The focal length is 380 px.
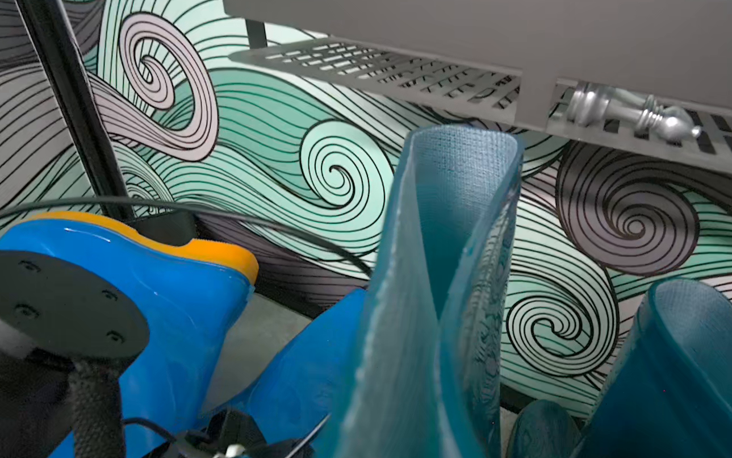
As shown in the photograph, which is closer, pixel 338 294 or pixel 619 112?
pixel 619 112

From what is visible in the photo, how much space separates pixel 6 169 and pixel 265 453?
0.65 m

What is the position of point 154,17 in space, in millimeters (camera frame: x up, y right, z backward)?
(241, -250, -531)

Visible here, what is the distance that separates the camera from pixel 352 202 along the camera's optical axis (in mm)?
480

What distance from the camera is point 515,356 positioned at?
428 millimetres

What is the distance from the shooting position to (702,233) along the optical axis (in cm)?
27.1

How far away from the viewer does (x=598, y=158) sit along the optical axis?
0.30 meters

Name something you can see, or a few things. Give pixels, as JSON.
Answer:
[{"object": "dark teal boot", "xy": [410, 334]}]

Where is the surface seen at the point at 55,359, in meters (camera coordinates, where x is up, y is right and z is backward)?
(-0.044, -0.108, -0.164)

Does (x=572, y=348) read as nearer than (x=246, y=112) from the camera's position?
Yes

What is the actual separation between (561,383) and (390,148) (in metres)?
0.32

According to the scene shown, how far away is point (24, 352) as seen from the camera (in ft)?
0.51

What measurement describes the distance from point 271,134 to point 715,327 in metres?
0.48

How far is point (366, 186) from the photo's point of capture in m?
0.46

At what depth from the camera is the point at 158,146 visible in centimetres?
64.5

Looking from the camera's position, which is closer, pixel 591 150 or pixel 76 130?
pixel 591 150

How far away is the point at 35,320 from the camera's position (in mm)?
161

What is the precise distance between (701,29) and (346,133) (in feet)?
1.16
